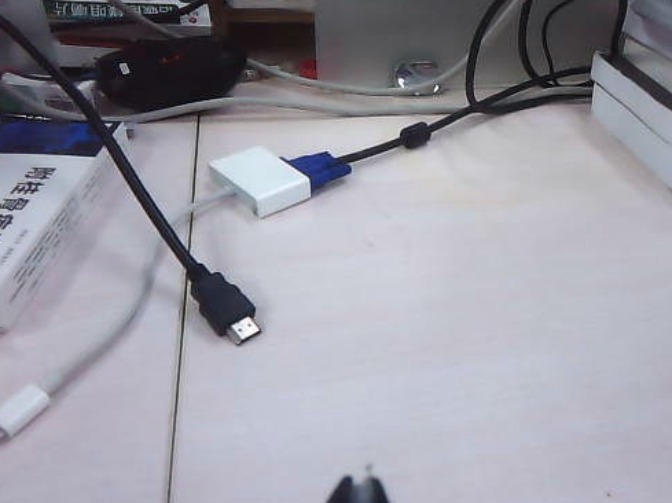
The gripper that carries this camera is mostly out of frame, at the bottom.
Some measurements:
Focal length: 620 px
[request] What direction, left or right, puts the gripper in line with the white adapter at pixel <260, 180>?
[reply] Left
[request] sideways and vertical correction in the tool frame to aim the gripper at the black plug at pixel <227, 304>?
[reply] 8.5 centimetres left, 8.9 centimetres down
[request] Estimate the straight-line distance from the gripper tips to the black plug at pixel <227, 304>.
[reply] 21.9 centimetres
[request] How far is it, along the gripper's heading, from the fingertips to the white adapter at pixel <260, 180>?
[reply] 29.6 centimetres
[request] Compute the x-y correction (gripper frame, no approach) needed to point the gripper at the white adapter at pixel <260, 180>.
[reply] 9.4 centimetres left, 7.4 centimetres down
